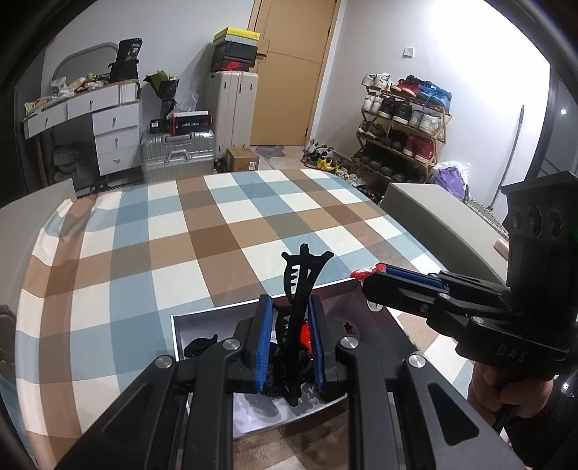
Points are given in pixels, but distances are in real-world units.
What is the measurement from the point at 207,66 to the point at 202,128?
2.734 ft

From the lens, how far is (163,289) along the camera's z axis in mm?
228

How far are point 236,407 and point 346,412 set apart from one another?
101 millimetres

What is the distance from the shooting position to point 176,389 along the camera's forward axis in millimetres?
58

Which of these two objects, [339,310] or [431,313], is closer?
[431,313]

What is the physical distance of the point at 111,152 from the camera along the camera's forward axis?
102.4 centimetres

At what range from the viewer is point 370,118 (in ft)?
4.95

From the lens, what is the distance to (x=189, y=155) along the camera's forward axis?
1165 millimetres

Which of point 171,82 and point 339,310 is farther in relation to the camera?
point 171,82

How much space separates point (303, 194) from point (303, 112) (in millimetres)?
2099

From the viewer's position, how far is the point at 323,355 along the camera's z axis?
0.07 metres

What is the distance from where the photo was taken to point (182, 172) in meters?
1.19

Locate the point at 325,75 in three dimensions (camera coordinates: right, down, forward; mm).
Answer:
(381, -1836, 1836)

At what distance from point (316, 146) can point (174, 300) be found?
2133mm

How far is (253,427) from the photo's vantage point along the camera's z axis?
138 millimetres

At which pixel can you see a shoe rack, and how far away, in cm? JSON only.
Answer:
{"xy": [401, 130], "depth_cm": 131.8}

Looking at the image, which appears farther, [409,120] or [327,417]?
[409,120]

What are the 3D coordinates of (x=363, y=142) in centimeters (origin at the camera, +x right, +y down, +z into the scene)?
(62.8, -88.5, 166.2)

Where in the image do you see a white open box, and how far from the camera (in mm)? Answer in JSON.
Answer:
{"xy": [217, 312], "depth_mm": 159}
